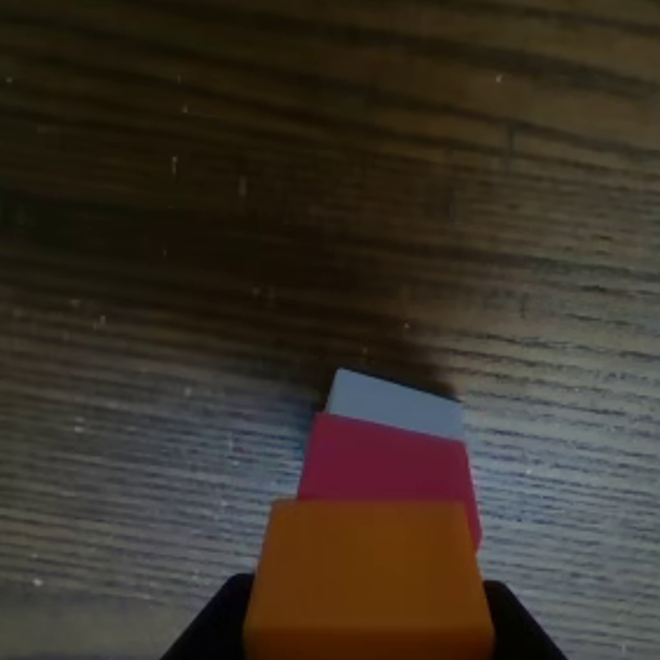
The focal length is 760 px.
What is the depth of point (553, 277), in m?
0.14
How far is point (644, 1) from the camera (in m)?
0.13
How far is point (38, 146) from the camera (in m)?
0.14
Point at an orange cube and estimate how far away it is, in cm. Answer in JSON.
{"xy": [366, 623], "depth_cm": 7.7}
